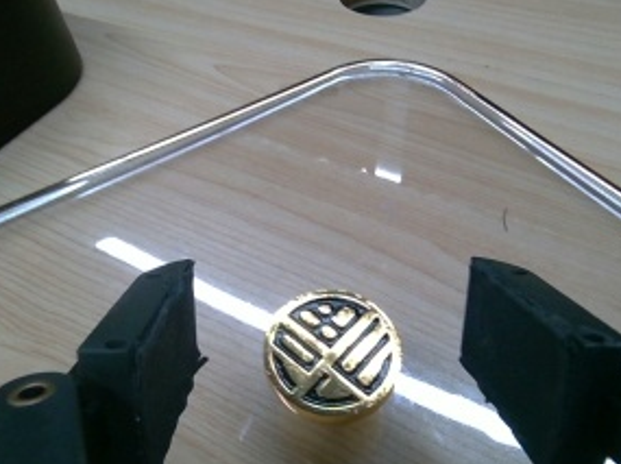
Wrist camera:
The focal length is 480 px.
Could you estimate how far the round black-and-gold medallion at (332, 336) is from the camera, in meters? 0.114 m
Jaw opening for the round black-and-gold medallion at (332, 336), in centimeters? 3.1 cm
